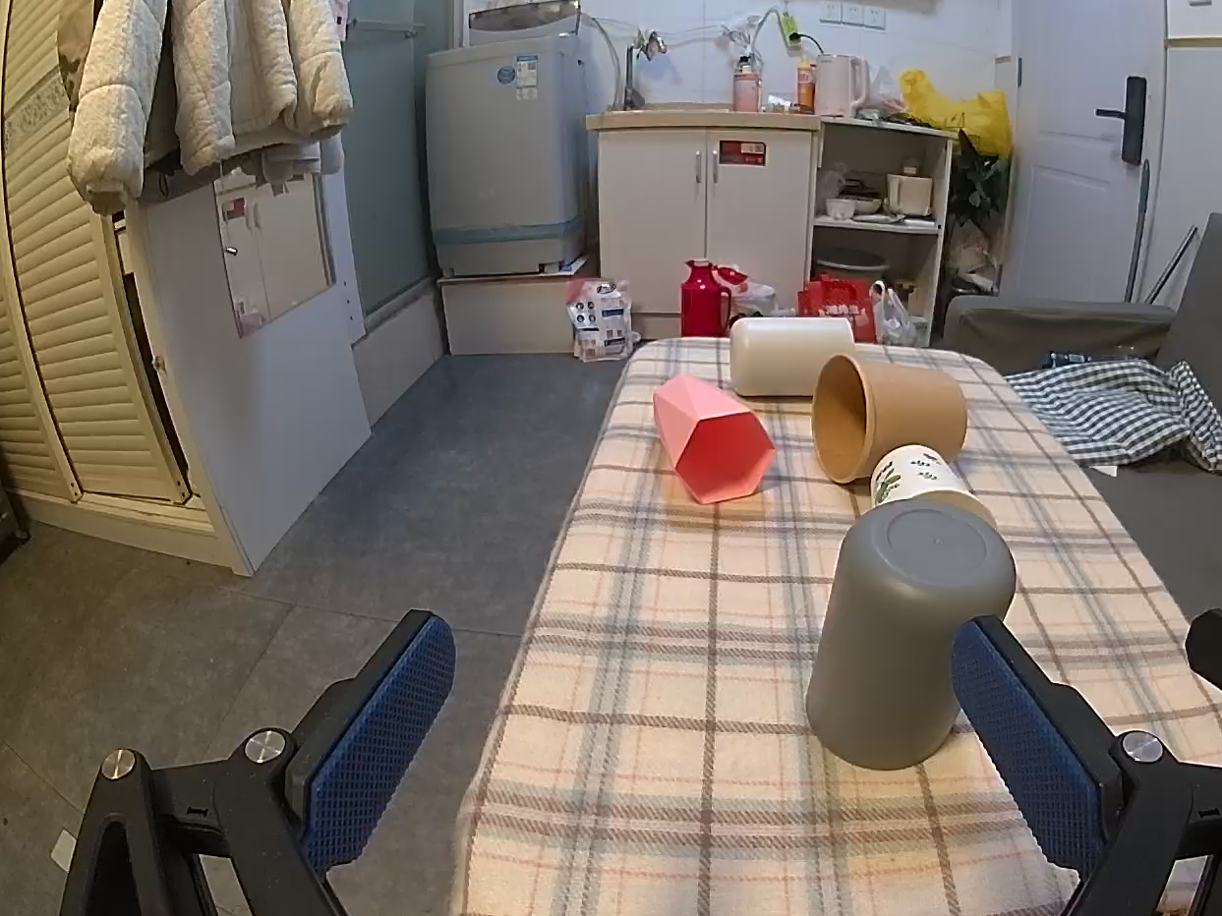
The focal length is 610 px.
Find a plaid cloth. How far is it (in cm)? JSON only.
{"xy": [661, 827], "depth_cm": 20.7}
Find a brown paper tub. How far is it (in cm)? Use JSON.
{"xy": [890, 409], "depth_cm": 38.4}
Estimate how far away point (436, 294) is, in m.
1.961
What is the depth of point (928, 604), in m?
0.188
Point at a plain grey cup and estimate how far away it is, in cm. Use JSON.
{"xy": [922, 564], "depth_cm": 19.9}
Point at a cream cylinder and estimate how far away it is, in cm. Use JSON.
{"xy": [775, 356], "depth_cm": 50.9}
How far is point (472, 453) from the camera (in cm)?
146.1
